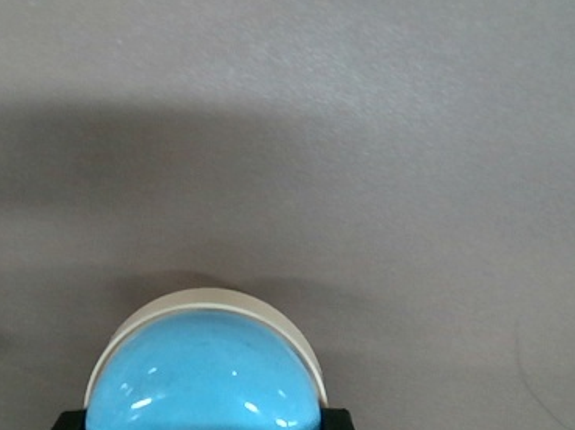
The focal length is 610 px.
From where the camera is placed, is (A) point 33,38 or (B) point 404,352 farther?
(B) point 404,352

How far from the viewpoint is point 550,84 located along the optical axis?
188 millimetres

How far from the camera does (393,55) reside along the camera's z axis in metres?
0.18

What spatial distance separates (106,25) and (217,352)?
0.10 m

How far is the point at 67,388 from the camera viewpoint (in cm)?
18.8

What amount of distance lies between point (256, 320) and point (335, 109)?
0.07m

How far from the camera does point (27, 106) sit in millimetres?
173

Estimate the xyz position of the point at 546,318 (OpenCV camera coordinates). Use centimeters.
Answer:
(8.3, 3.4, 20.0)

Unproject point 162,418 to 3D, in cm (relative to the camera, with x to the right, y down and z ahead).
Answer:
(-2.6, 4.2, 12.2)

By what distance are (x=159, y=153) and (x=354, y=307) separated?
7.7 cm

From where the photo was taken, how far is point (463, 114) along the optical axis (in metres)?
0.19

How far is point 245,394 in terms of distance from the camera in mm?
126

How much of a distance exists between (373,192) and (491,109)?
0.142 feet

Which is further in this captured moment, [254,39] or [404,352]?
[404,352]

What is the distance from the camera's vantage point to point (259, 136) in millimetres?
181

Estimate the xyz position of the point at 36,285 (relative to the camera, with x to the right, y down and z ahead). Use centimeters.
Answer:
(-7.8, 2.2, 18.1)

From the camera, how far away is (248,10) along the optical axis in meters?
0.17

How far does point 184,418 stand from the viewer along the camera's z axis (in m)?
0.12

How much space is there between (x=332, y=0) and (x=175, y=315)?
0.10 meters

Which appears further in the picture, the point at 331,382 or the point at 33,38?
the point at 331,382

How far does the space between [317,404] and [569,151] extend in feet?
0.38
